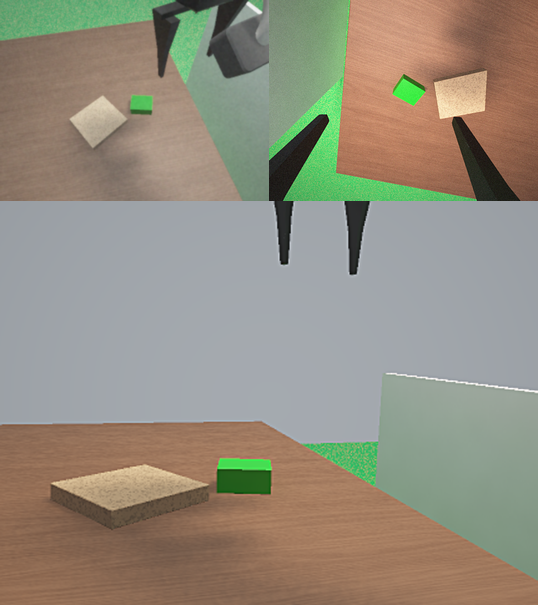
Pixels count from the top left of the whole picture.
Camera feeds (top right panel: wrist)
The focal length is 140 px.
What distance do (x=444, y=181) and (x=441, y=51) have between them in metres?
0.608

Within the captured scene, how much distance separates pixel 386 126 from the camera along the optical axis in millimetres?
471

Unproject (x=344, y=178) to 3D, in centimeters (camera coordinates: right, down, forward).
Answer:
(-103.9, 138.2, 243.3)

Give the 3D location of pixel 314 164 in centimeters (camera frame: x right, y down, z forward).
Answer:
(-144.1, 103.9, 222.6)

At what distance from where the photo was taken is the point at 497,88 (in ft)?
1.252

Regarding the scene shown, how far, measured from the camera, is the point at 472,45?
0.322 m

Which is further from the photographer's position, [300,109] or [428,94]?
[300,109]

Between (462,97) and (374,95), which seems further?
(374,95)

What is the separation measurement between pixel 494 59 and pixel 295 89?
2.862 feet

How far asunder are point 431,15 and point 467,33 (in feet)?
0.301

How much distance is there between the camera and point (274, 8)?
48.5cm

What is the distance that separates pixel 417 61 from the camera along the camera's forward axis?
0.345m

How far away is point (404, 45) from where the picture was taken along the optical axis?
1.070 ft

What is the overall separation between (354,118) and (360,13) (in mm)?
301

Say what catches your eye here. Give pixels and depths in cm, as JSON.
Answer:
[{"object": "box", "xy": [461, 93], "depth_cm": 37.0}, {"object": "block", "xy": [408, 90], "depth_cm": 35.5}]

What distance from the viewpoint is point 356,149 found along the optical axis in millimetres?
540

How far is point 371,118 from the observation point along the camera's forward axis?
0.451 m

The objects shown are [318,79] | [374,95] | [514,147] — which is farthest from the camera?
[318,79]
